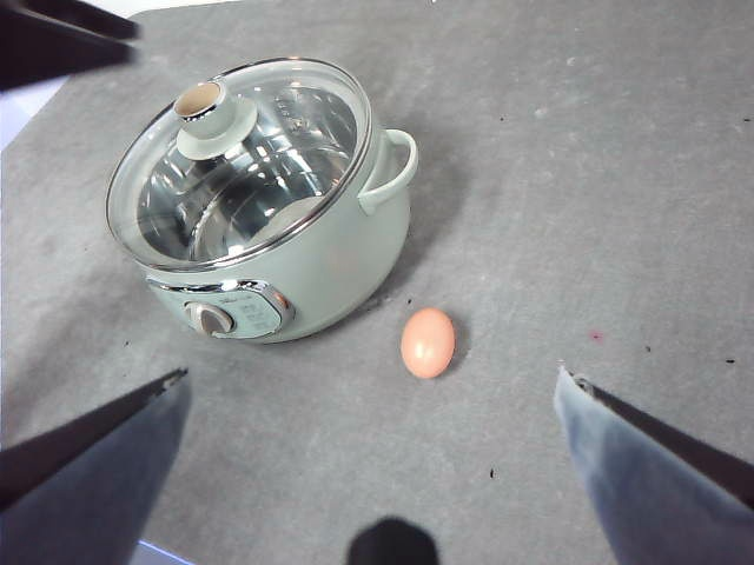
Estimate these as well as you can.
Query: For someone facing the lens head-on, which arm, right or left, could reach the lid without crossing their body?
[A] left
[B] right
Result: B
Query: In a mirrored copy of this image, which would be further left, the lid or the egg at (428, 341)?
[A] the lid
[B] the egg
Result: B
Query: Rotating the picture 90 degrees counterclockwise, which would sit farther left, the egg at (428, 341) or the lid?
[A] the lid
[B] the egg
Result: A
